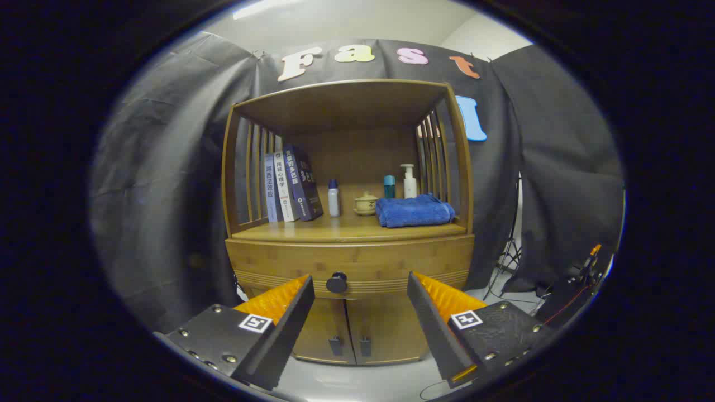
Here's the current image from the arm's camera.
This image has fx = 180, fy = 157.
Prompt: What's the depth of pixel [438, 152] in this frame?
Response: Around 459 mm

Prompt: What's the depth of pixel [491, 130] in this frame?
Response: Around 700 mm

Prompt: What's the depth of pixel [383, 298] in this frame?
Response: Around 330 mm

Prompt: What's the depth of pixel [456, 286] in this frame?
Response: Around 322 mm

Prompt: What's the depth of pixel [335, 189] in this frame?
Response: Around 598 mm

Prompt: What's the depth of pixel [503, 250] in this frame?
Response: Around 807 mm

